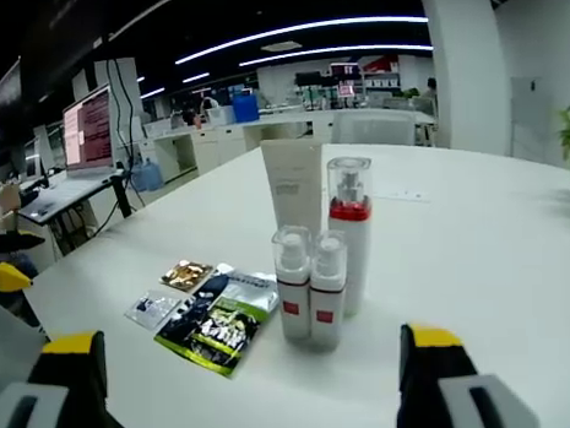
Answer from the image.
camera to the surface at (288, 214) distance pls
25.2 cm

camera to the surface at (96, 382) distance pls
5.6 cm

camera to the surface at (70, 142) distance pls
59.2 cm

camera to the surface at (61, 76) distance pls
38.4 cm

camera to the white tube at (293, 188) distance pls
23.9 cm

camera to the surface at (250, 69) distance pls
536.1 cm

